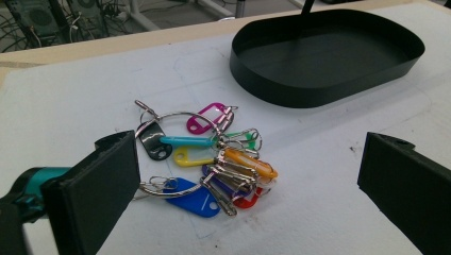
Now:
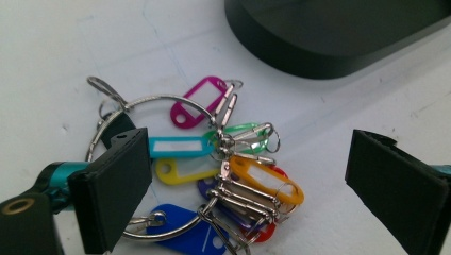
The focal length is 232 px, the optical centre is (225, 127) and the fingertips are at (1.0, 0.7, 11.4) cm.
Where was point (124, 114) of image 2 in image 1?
[156, 122]
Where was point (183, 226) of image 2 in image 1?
[188, 189]
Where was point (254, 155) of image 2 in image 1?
[244, 150]
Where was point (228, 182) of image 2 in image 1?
[222, 162]
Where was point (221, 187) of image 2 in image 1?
[217, 165]
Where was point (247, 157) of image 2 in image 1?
[237, 149]
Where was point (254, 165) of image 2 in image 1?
[242, 154]
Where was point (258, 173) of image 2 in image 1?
[244, 158]
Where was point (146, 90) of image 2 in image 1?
[171, 110]
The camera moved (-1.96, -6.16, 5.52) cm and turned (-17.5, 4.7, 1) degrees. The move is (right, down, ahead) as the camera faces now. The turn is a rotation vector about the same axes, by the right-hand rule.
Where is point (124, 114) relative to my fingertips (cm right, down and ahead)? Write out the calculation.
Match in image 1: (156, 122)
Lens distortion: small
With the camera's turn undone = (156, 122) rotated by (17.5, -4.7, -1) degrees = (129, 49)
Shift in y = 49 − 114 = -65 px
Pixels from centre = 49 − 127 = -78 px
Depth = (focal length × move down − pixels from centre × move ahead) / shift = (232 × (-6.16) − (-78) × 5.52) / (-65) = (-1429.12 − (-430.56)) / (-65) = -998.56 / (-65) = 15.4 cm
Right of the camera = (x − centre x) × depth / focal length = (124 − 225) × 15.4 / 232 = -6.7 cm
Down from the camera = (y − centre y) × depth / focal length = (114 − 127) × 15.4 / 232 = -0.9 cm
Offset = (right, down, depth) − fingertips = (-6.7, -0.9, 15.4) − (1.0, 0.7, 11.4) = (-7.7, -1.6, 4.0) cm
Between the fingers? no
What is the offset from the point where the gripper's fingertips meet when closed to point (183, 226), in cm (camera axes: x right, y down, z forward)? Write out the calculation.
Match in image 1: (188, 189)
Lens distortion: small
With the camera's turn undone = (188, 189) rotated by (17.5, -4.7, -1) degrees = (170, 118)
Shift in y = 118 − 226 = -108 px
Pixels from centre = 118 − 127 = -9 px
Depth = (focal length × move down − pixels from centre × move ahead) / shift = (232 × (-6.16) − (-9) × 5.52) / (-108) = (-1429.12 − (-49.68)) / (-108) = -1379.44 / (-108) = 12.8 cm
Right of the camera = (x − centre x) × depth / focal length = (183 − 225) × 12.8 / 232 = -2.3 cm
Down from the camera = (y − centre y) × depth / focal length = (226 − 127) × 12.8 / 232 = 5.5 cm
Offset = (right, down, depth) − fingertips = (-2.3, 5.5, 12.8) − (1.0, 0.7, 11.4) = (-3.3, 4.8, 1.4) cm
Between the fingers? no
